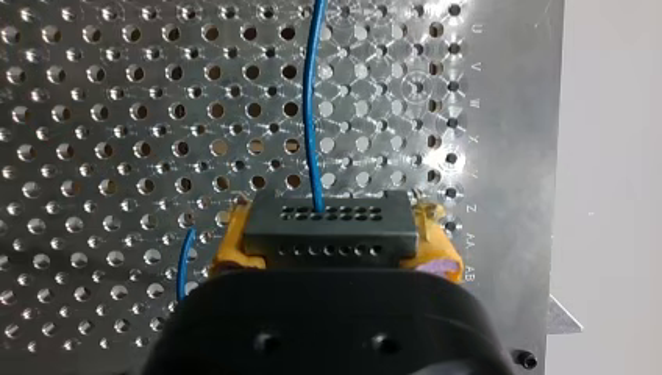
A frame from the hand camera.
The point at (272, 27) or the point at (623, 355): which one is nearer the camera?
The point at (272, 27).
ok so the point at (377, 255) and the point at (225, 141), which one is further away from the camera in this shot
The point at (225, 141).
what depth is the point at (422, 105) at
10.8 inches.
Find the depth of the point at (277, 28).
10.3 inches.
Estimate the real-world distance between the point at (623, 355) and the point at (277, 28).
12.2 inches.
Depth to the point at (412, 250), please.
4.6 inches.
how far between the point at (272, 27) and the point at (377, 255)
7.3 inches.
